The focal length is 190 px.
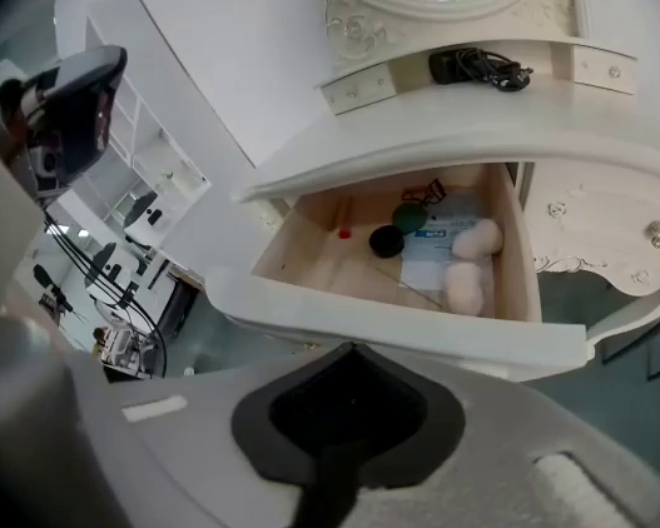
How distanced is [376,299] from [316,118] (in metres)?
0.65

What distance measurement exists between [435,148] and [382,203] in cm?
18.3

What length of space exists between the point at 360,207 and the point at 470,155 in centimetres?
23.2

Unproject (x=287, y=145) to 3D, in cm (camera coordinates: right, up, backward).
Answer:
(-11.3, 29.4, -42.3)

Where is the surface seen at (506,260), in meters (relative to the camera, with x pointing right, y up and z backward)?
(0.179, 0.001, -0.145)

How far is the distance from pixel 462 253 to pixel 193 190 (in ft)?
4.95

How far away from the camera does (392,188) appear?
316 mm

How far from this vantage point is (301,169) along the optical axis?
24.1cm

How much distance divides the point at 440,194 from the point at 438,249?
4.18 inches

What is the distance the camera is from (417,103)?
0.23m

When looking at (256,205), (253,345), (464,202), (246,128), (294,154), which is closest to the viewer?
(464,202)

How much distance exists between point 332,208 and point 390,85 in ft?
0.98

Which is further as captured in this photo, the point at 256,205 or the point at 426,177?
the point at 256,205

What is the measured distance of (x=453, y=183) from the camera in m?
0.24

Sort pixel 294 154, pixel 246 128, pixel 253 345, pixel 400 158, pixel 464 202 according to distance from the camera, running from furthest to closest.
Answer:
pixel 253 345, pixel 246 128, pixel 294 154, pixel 464 202, pixel 400 158

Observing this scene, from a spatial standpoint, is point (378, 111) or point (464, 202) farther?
point (378, 111)

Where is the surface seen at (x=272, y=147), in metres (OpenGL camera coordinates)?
(-0.269, 0.518, -0.753)

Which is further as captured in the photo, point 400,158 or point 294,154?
point 294,154

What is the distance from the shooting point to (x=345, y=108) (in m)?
0.37

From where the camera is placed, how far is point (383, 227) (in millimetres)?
267

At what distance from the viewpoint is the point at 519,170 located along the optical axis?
0.422 ft

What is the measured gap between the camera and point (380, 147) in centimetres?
17.5

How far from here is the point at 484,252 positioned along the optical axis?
17.3 centimetres
